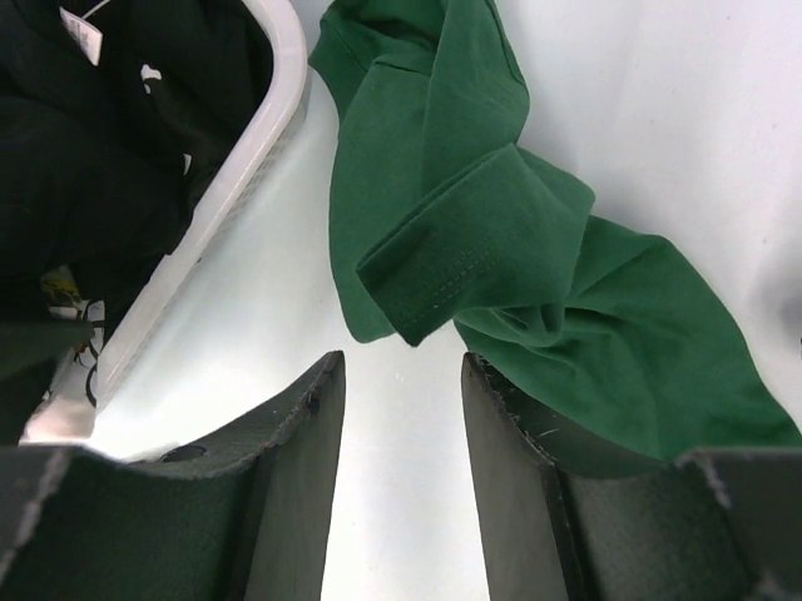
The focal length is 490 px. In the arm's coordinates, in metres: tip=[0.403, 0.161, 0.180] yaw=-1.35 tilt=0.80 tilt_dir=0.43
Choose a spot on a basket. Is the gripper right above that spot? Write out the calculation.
Basket: at (238, 150)
Where the gripper would land: (462, 303)
Error right in the image ≈ -0.085 m
Error up in the image ≈ 0.077 m
Image right, in the arm's axes = (cos(yaw), sin(yaw)) = (cos(-1.35), sin(-1.35)) = (0.219, -0.976)
Image up, in the arm's axes = (-sin(yaw), cos(yaw)) = (0.976, 0.219)
Move = error right · image right + error up · image up = -0.085 · (0.219, -0.976) + 0.077 · (0.976, 0.219) = (0.057, 0.100) m
Target = tip + move = (0.403, 0.161) + (0.057, 0.100) = (0.460, 0.261) m
Length of the move = √(0.057² + 0.100²) = 0.115 m
Lined up (within 0.02 m)? 0.115 ≥ 0.02, so no
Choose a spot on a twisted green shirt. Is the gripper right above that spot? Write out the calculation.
Twisted green shirt: at (501, 251)
Where the gripper would land: (462, 303)
Error right in the image ≈ 0.030 m
Error up in the image ≈ 0.032 m
Image right, in the arm's axes = (cos(yaw), sin(yaw)) = (cos(-1.35), sin(-1.35)) = (0.219, -0.976)
Image up, in the arm's axes = (-sin(yaw), cos(yaw)) = (0.976, 0.219)
Move = error right · image right + error up · image up = 0.030 · (0.219, -0.976) + 0.032 · (0.976, 0.219) = (0.038, -0.022) m
Target = tip + move = (0.403, 0.161) + (0.038, -0.022) = (0.441, 0.139) m
Length of the move = √(0.038² + (-0.022)²) = 0.044 m
Lined up (within 0.02 m)? 0.044 ≥ 0.02, so no
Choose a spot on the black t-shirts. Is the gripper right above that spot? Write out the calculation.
Black t-shirts: at (113, 150)
Where the gripper would land: (462, 303)
Error right in the image ≈ -0.125 m
Error up in the image ≈ 0.074 m
Image right, in the arm's axes = (cos(yaw), sin(yaw)) = (cos(-1.35), sin(-1.35)) = (0.219, -0.976)
Image up, in the arm's axes = (-sin(yaw), cos(yaw)) = (0.976, 0.219)
Move = error right · image right + error up · image up = -0.125 · (0.219, -0.976) + 0.074 · (0.976, 0.219) = (0.045, 0.138) m
Target = tip + move = (0.403, 0.161) + (0.045, 0.138) = (0.448, 0.299) m
Length of the move = √(0.045² + 0.138²) = 0.145 m
Lined up (within 0.02 m)? 0.145 ≥ 0.02, so no
